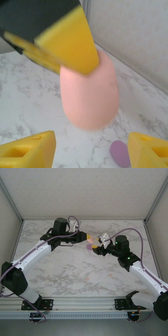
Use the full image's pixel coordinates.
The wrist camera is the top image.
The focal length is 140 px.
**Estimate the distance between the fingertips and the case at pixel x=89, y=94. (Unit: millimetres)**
29

